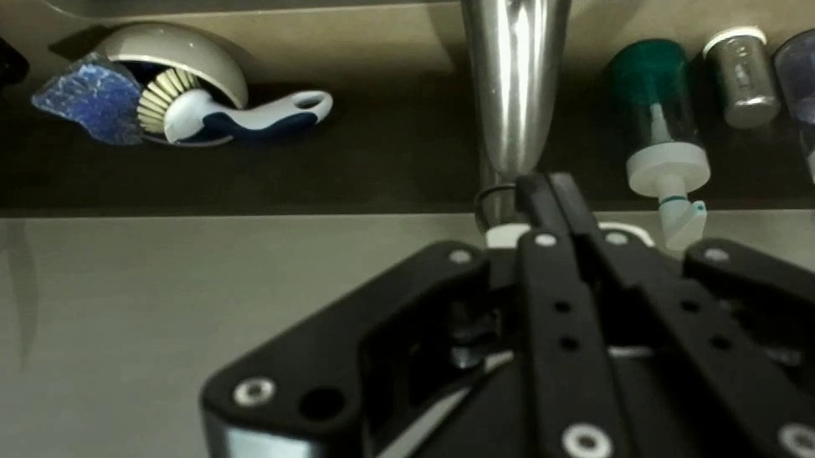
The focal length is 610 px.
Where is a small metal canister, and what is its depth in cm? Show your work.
Pixel: (734, 51)
Opposite edges: (730, 28), (753, 127)
Size in pixels = sqrt((753 - 730)**2 + (127 - 28)**2) = 102 px
True size ~ 8.0 cm
Distance from the camera = focal length * true size / size in pixels = 610 * 8.0 / 102 = 47.8 cm
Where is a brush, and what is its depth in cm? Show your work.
Pixel: (180, 109)
Opposite edges: (140, 100), (311, 126)
Size in pixels = sqrt((311 - 140)**2 + (126 - 100)**2) = 173 px
True size ~ 13.9 cm
Distance from the camera = focal length * true size / size in pixels = 610 * 13.9 / 173 = 49.0 cm
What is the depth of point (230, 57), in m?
0.532
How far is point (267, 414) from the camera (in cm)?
8.2
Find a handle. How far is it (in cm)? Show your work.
Pixel: (291, 114)
Opposite edges: (215, 130), (332, 106)
Size in pixels = sqrt((332 - 215)**2 + (130 - 106)**2) = 119 px
True size ~ 10.1 cm
Distance from the camera = focal length * true size / size in pixels = 610 * 10.1 / 119 = 51.8 cm
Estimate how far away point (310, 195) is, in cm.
56.8
